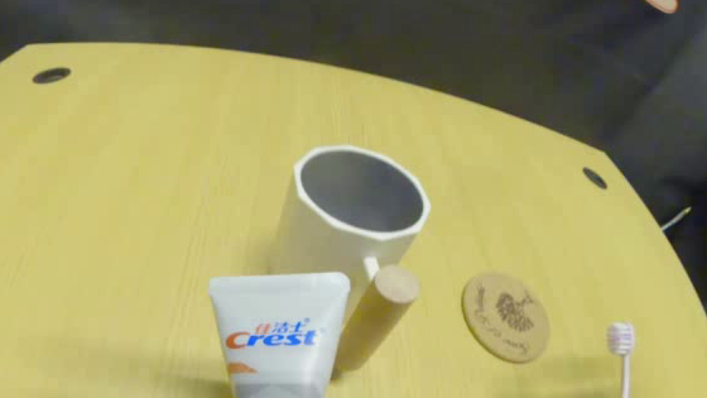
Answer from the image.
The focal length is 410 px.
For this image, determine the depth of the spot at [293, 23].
About 0.600 m.
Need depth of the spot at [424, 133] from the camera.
About 0.542 m.
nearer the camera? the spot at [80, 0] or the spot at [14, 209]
The spot at [14, 209].
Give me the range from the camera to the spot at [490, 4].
About 0.572 m.
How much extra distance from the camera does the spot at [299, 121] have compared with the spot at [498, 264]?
About 0.100 m.
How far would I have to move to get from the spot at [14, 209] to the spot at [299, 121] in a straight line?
About 0.328 m.
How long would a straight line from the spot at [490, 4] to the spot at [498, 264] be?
About 0.489 m.
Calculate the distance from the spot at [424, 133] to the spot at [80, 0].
About 0.633 m.
